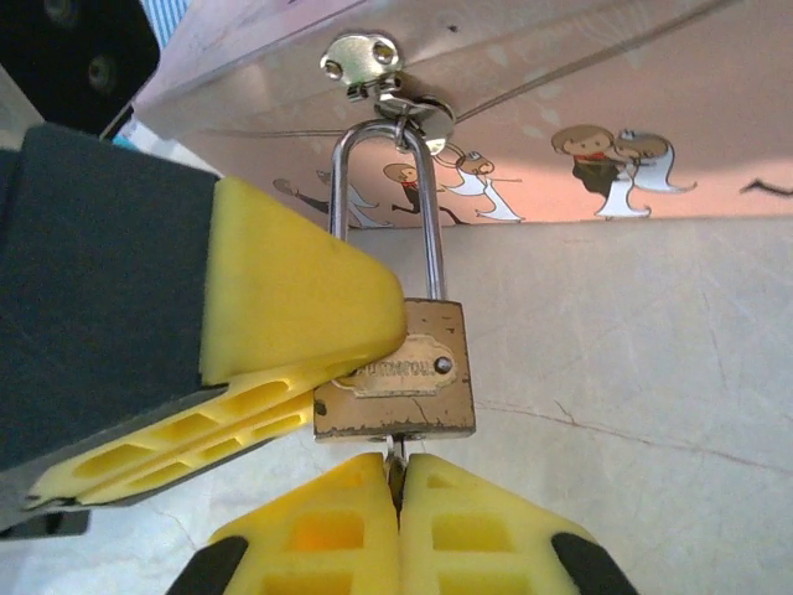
Sorting by position in the frame with the lowest in the image listed first, which of the clasp near (372, 60) or the padlock near (395, 372) comes first?
[A] the clasp
[B] the padlock

B

Would a line sliding down from the top of the photo reach the key near (395, 456) before the clasp near (372, 60)?
[A] no
[B] yes

A

